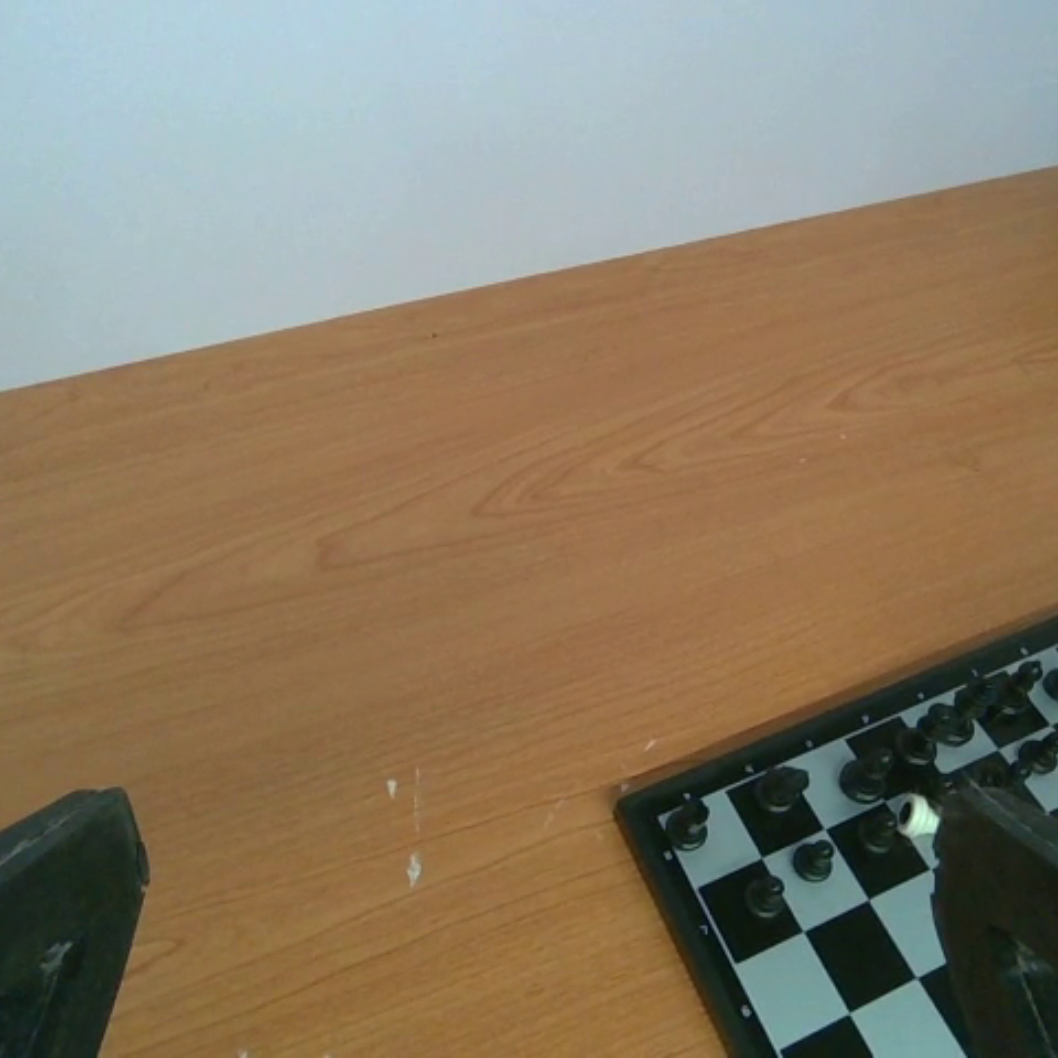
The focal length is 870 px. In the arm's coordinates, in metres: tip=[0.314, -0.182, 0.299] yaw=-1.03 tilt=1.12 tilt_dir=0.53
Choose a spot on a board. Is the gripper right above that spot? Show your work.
Board: pixel (838, 975)
Going straight down, the gripper lands: below the picture
Offset right in the picture ~ 0.125 m
Offset up in the picture ~ 0.044 m
Picture right, in the arm's axes = (cos(yaw), sin(yaw)) = (cos(-1.03), sin(-1.03)) = (0.515, -0.857)
Picture up, in the arm's axes = (-sin(yaw), cos(yaw)) = (0.857, 0.515)
Move = offset right * picture right + offset up * picture up = 0.125 * (0.515, -0.857) + 0.044 * (0.857, 0.515) = (0.102, -0.084) m
Goal = tip + move = (0.314, -0.182) + (0.102, -0.084) = (0.416, -0.266) m
Length of the move = sqrt(0.102**2 + (-0.084)**2) = 0.132 m
Lined up (within 0.02 m)? 0.132 >= 0.02, so no
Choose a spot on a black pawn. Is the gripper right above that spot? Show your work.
Black pawn: pixel (814, 858)
Going straight down, the gripper lands: below the picture
Offset right in the picture ~ 0.121 m
Offset up in the picture ~ 0.086 m
Picture right, in the arm's axes = (cos(yaw), sin(yaw)) = (cos(-1.03), sin(-1.03)) = (0.515, -0.857)
Picture up, in the arm's axes = (-sin(yaw), cos(yaw)) = (0.857, 0.515)
Move = offset right * picture right + offset up * picture up = 0.121 * (0.515, -0.857) + 0.086 * (0.857, 0.515) = (0.136, -0.059) m
Goal = tip + move = (0.314, -0.182) + (0.136, -0.059) = (0.450, -0.241) m
Length of the move = sqrt(0.136**2 + (-0.059)**2) = 0.148 m
Lined up (within 0.02 m)? 0.148 >= 0.02, so no
